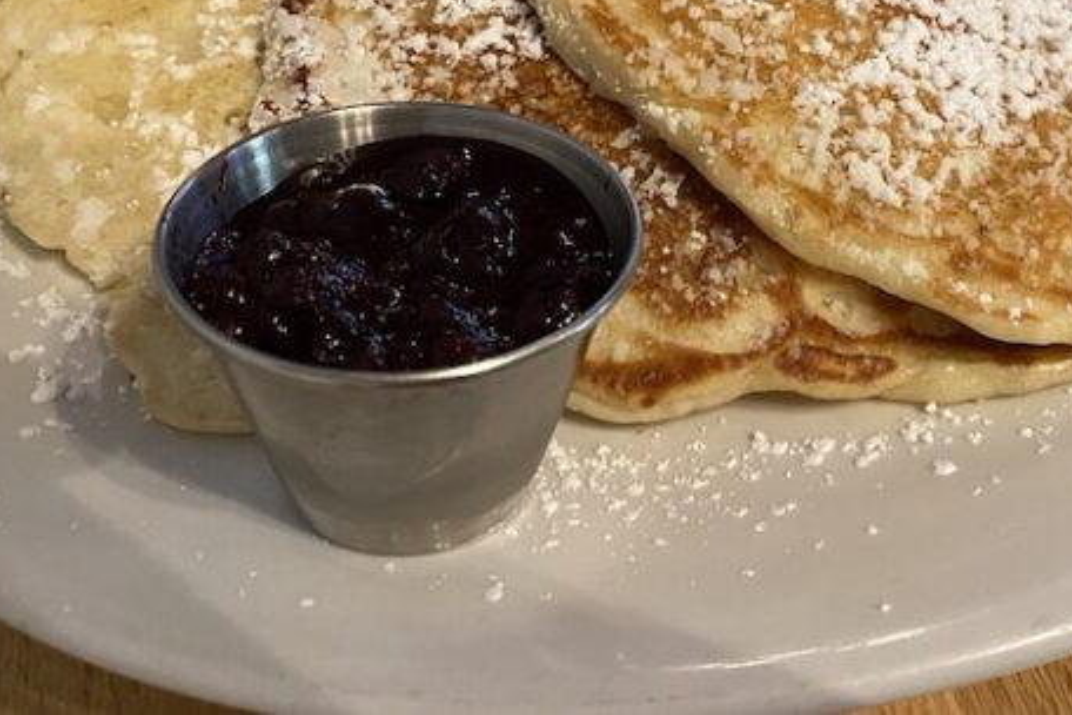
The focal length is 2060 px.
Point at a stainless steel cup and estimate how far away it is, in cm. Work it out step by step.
Position in the image: (393, 419)
Opposite edges: (323, 114), (454, 542)
Size in the image = sqrt((454 - 323)**2 + (542 - 114)**2) = 448 px
Real size ~ 5.9 cm
Depth = focal length * real size / size in the image = 2060 * 5.9 / 448 = 27.1 cm
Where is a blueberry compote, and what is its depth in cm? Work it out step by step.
Position in the image: (403, 259)
Opposite edges: (182, 288), (605, 236)
Size in the image = sqrt((605 - 182)**2 + (288 - 236)**2) = 426 px
Real size ~ 5.6 cm
Depth = focal length * real size / size in the image = 2060 * 5.6 / 426 = 27.1 cm
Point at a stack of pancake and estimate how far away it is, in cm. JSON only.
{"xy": [713, 41], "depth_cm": 32.2}
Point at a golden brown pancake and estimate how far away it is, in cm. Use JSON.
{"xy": [487, 48], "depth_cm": 33.2}
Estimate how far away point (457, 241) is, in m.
0.272
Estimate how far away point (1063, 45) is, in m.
0.335
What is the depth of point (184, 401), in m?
0.292
